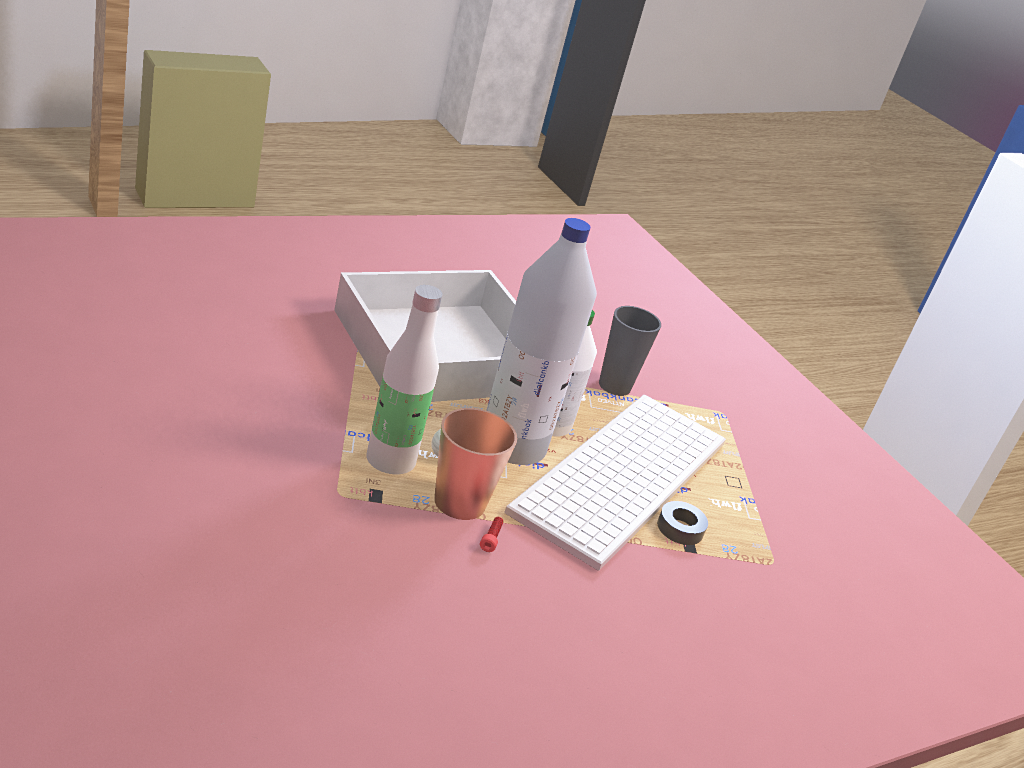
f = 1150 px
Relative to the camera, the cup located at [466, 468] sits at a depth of 1.26 meters.
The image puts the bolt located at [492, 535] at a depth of 1.27 meters.
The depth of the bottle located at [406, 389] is 1.28 meters.
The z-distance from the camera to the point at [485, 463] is 1.25 meters.
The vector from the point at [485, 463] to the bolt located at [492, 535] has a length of 0.08 meters.
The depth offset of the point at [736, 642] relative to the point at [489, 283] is -0.44 meters.
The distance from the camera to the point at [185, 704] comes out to 1.01 meters.
